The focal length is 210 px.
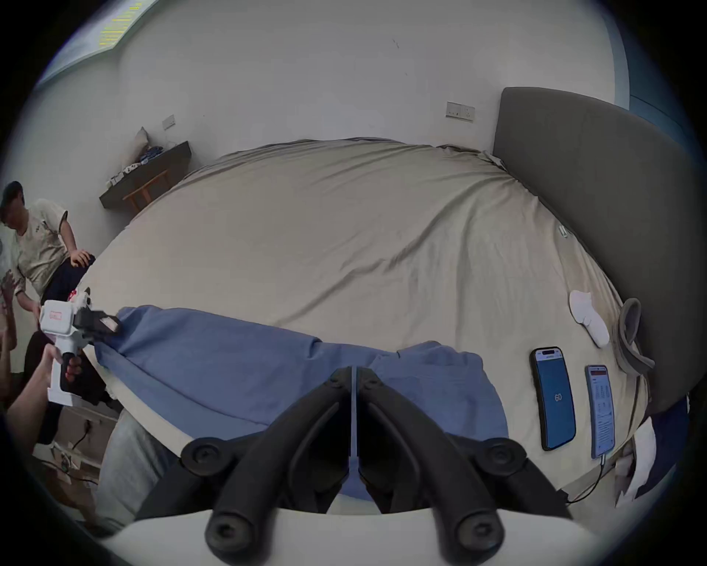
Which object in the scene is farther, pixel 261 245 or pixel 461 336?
pixel 261 245

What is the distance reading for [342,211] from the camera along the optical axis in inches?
18.49

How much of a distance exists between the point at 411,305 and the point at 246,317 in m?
0.241

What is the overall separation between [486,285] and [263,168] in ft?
3.075

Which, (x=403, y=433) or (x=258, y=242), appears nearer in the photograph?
(x=403, y=433)

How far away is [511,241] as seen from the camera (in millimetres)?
391

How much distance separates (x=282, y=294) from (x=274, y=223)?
0.225m

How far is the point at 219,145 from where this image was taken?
1.152 metres

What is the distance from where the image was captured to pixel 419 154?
2.797 ft

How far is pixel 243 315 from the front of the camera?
28.4 cm

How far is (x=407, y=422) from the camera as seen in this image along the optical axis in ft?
0.199

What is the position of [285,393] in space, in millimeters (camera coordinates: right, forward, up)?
(-72, 196, -117)

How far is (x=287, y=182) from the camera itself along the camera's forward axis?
0.629 metres

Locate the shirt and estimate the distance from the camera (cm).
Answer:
(229, 371), 21.2 cm

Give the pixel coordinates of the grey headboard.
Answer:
[593, 211]

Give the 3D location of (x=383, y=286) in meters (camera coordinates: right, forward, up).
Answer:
(0.046, 0.314, -0.005)

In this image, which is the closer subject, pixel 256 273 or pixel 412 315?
pixel 412 315

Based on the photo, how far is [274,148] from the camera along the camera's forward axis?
1078 millimetres

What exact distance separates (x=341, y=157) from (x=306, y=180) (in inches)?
11.25
